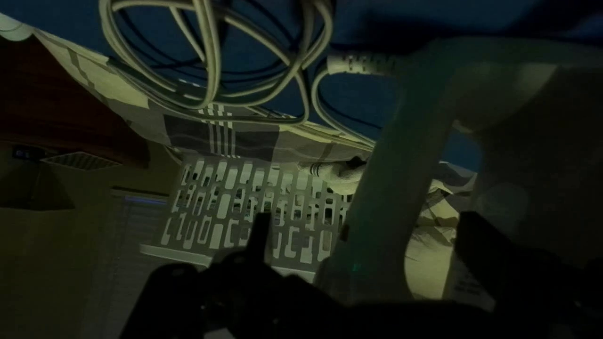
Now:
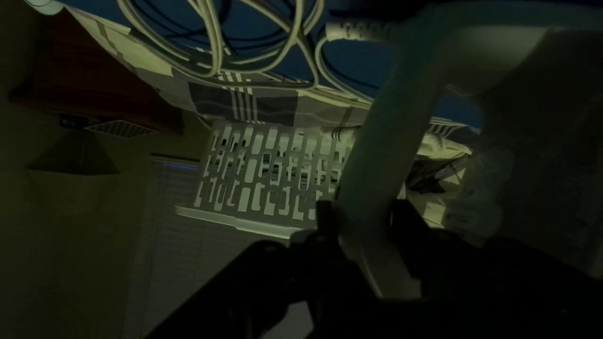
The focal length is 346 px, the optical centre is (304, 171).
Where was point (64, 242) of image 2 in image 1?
[6, 286]
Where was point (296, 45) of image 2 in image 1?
[293, 79]
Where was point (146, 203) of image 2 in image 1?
[104, 241]
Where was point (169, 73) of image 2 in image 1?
[145, 105]
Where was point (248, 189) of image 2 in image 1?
[220, 225]
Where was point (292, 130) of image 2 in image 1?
[267, 164]
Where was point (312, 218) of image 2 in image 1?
[287, 255]
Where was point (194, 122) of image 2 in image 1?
[161, 155]
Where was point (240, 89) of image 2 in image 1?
[220, 123]
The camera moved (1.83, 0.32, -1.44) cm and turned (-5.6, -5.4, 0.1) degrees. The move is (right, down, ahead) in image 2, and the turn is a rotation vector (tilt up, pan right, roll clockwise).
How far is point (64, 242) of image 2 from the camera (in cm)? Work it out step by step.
Match in image 1: (6, 286)
Lens distortion: small
Without the rotation = (6, 286) rotated by (5.6, 5.4, -0.1) degrees = (65, 243)
Parallax in x = 65 − 64 = 1 px, too small to triangulate
Depth ≈ 195.7 cm
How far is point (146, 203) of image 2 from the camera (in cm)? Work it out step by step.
Match in image 1: (104, 241)
Lens distortion: small
Without the rotation = (104, 241) rotated by (5.6, 5.4, -0.1) degrees = (148, 204)
Parallax in x = 148 − 146 = 2 px, too small to triangulate
Depth ≈ 194.4 cm
